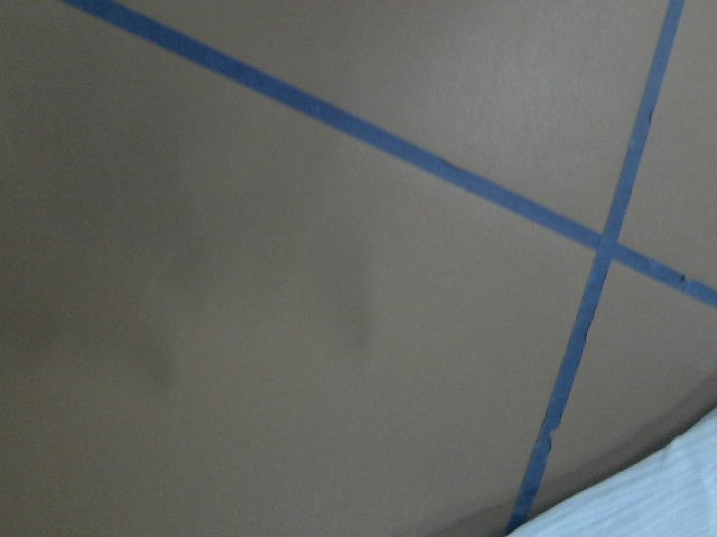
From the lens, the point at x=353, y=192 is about 23.5 centimetres away.
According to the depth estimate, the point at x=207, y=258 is 21.8 centimetres from the camera.
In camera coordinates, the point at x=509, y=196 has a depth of 25.4 centimetres.
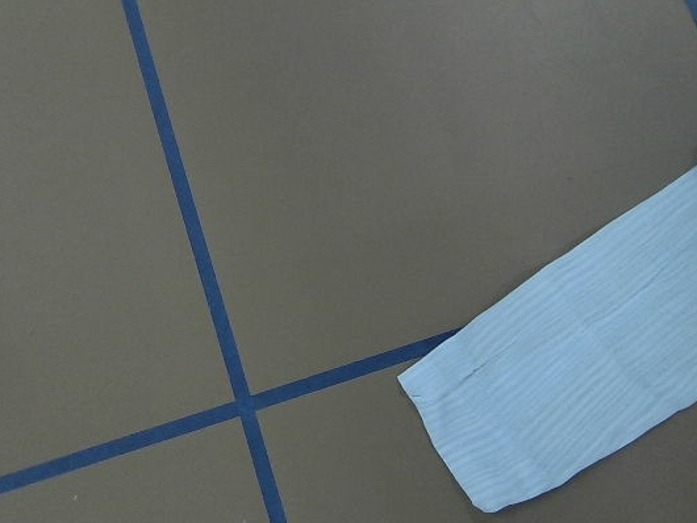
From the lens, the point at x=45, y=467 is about 37.2 centimetres away.
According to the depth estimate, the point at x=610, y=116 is 43.7 centimetres from the camera.
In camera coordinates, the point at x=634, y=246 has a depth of 41.8 centimetres.
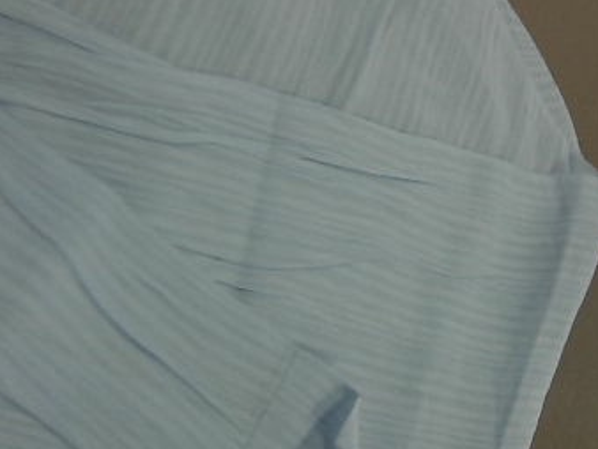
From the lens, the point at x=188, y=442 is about 25.2 centimetres away.
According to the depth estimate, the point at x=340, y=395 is 29.2 centimetres from the camera.
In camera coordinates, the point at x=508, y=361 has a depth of 34.5 centimetres.
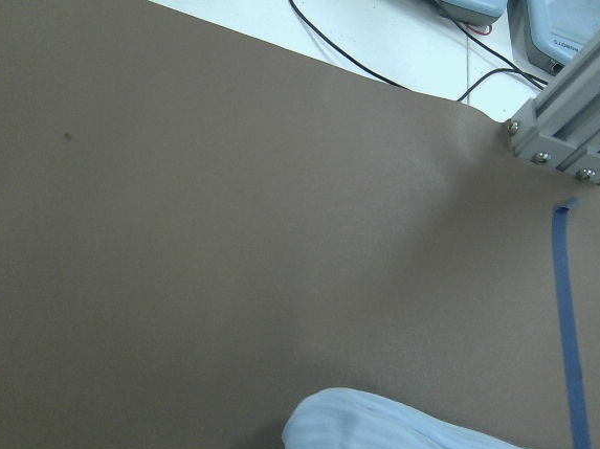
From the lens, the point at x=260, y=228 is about 24.1 centimetres away.
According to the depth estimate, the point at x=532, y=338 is 25.1 centimetres from the camera.
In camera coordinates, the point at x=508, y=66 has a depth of 56.6 centimetres.
